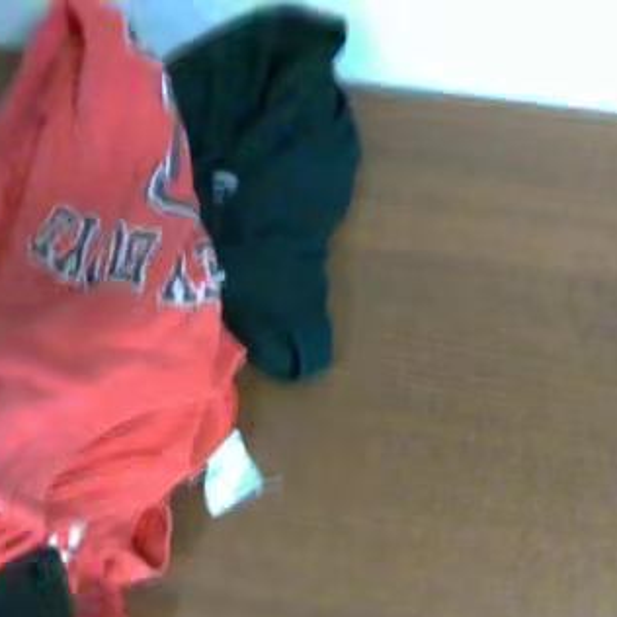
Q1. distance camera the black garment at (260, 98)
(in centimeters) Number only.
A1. 42.4

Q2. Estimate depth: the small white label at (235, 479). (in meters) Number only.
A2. 0.366

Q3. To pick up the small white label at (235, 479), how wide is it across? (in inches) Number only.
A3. 1.2

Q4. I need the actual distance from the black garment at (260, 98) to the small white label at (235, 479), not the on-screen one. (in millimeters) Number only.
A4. 251

